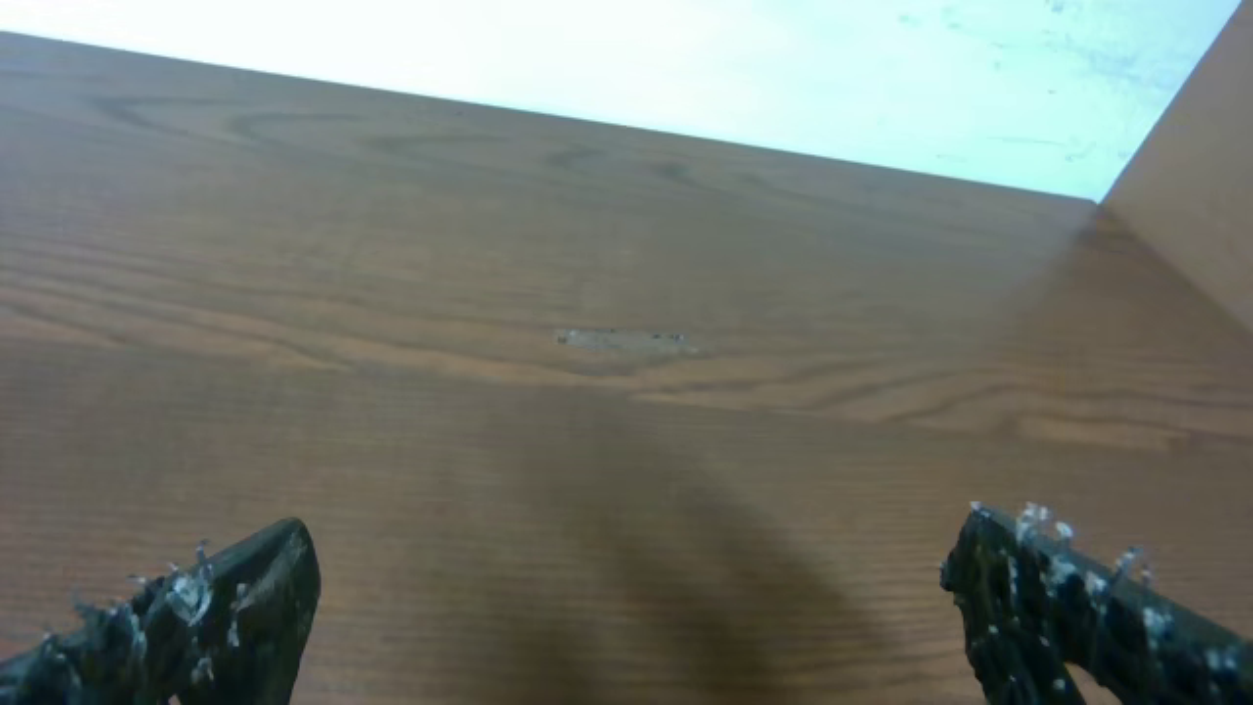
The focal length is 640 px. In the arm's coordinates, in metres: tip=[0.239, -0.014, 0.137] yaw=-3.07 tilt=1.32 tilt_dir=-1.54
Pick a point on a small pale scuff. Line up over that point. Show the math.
Small pale scuff: pixel (625, 341)
Going straight down, the gripper lands: below the picture
Gap right in the picture ≈ 0.023 m
Gap up in the picture ≈ 0.237 m
Picture right, in the arm's axes = (cos(yaw), sin(yaw)) = (cos(-3.07), sin(-3.07)) = (-0.997, -0.072)
Picture up, in the arm's axes = (-sin(yaw), cos(yaw)) = (0.072, -0.997)
Move = gap right × picture right + gap up × picture up = 0.023 × (-0.997, -0.072) + 0.237 × (0.072, -0.997) = (-0.006, -0.238) m
Target = tip + move = (0.239, -0.014) + (-0.006, -0.238) = (0.233, -0.252) m
Distance to move = √((-0.006)² + (-0.238)²) = 0.238 m
Lined up to begin with (within 0.02 m)? 0.238 ≥ 0.02, so no
